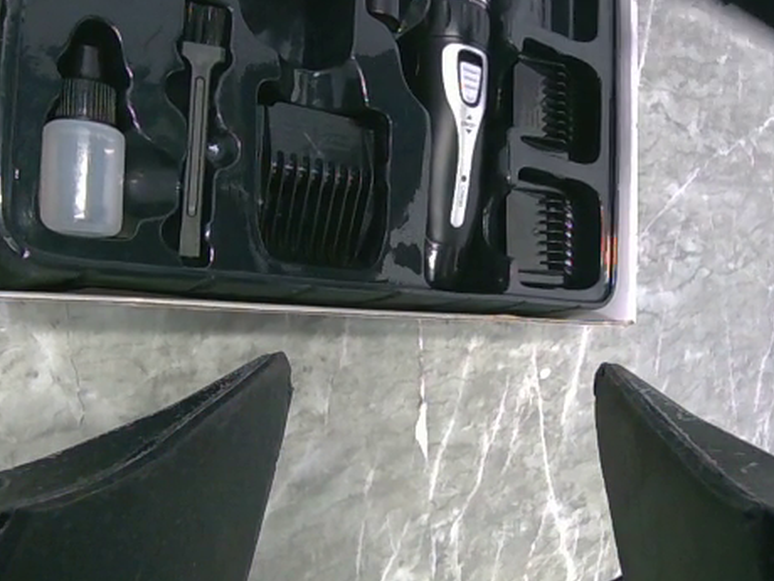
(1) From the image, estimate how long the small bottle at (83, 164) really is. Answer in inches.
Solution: Approx. 2.1 inches
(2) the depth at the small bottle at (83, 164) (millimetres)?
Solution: Approx. 182 millimetres
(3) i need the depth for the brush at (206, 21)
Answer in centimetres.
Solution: Approx. 20.6 centimetres
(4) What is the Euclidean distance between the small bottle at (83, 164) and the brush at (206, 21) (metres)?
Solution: Approx. 0.061 metres
